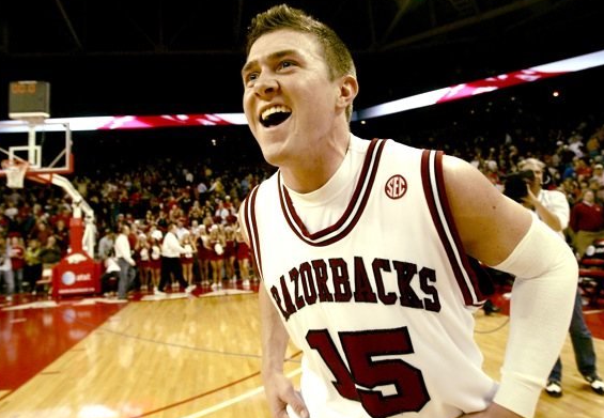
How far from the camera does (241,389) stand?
13.1ft

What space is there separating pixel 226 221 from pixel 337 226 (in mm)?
12600

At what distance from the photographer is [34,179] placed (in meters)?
10.4

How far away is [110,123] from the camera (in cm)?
1605

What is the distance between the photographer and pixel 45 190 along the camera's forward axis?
16503 mm

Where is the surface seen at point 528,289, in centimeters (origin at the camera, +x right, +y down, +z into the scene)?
(51, 18, 103)

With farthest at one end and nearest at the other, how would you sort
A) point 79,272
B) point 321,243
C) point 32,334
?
point 79,272 → point 32,334 → point 321,243

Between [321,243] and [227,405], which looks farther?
[227,405]

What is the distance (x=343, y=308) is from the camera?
1.14 meters

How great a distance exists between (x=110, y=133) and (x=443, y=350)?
20571 mm

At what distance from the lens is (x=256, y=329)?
21.3ft

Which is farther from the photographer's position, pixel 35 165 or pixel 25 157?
pixel 25 157

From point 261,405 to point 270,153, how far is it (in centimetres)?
299

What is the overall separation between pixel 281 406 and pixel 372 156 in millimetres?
825

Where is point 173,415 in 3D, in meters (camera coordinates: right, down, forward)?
(-0.96, 1.54, 3.45)

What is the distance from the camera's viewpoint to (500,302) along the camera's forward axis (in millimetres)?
7570

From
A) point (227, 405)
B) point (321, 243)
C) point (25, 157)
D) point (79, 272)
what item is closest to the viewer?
point (321, 243)

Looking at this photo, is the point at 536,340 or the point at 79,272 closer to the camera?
the point at 536,340

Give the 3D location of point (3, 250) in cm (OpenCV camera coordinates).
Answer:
(-715, 100, 1107)

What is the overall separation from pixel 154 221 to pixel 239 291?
450cm

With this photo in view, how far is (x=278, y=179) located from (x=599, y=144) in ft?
43.9

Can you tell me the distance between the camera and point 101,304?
9476 mm

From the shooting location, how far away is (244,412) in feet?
11.4
